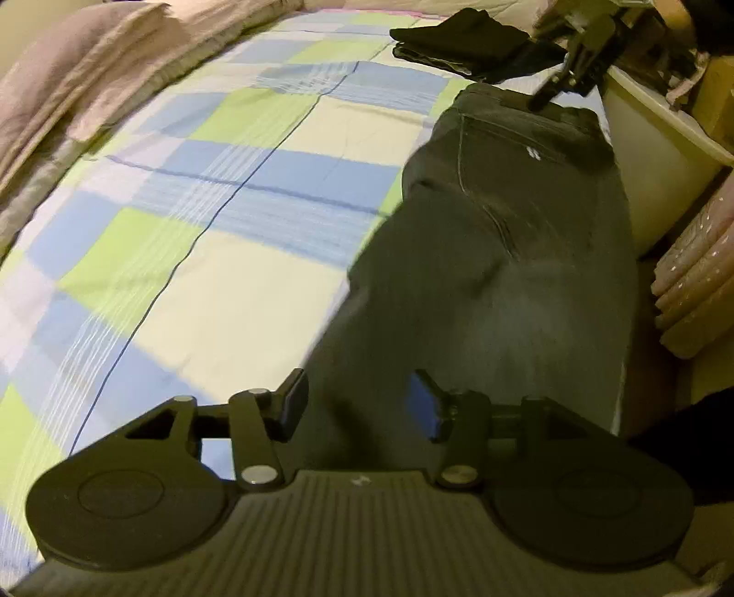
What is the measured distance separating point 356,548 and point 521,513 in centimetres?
2.9

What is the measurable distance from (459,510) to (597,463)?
35 mm

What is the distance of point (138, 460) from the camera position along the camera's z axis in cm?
5.8

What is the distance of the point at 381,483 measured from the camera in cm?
6.1

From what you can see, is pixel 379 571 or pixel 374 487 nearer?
pixel 379 571

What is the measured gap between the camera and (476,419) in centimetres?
8.7

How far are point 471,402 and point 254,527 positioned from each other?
72mm

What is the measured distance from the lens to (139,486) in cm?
5.0

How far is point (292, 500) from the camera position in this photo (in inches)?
2.17

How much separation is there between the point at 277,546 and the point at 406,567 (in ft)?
0.07

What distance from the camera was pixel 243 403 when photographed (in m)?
0.10

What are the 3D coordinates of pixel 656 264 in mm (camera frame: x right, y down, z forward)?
(995, -141, 837)

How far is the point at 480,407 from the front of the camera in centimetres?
9.4

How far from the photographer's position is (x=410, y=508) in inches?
2.10

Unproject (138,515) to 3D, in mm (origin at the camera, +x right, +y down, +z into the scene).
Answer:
(-40, 38, 43)

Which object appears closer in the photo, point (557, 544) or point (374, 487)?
point (557, 544)
